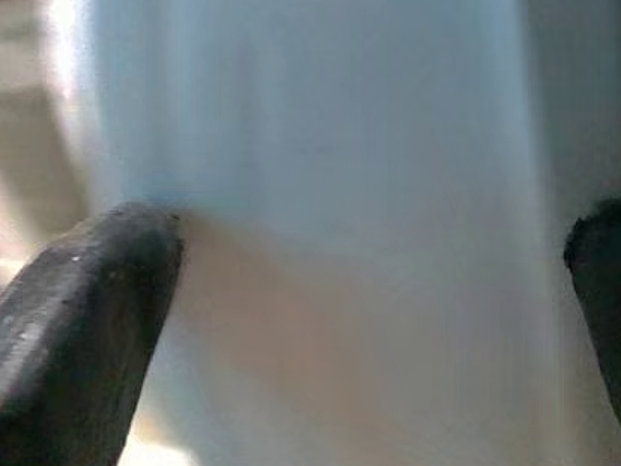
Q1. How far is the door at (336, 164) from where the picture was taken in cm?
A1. 9.5 cm.

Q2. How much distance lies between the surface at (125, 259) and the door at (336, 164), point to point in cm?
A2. 3.5 cm.

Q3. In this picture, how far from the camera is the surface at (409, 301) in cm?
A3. 10.4 cm.

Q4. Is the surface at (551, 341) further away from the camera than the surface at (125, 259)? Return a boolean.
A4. True

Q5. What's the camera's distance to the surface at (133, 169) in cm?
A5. 10.4 cm.

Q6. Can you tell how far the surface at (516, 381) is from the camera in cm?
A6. 10.9 cm.

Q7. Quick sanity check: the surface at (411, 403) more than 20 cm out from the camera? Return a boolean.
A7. False

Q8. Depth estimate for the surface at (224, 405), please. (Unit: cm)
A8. 12.0 cm.

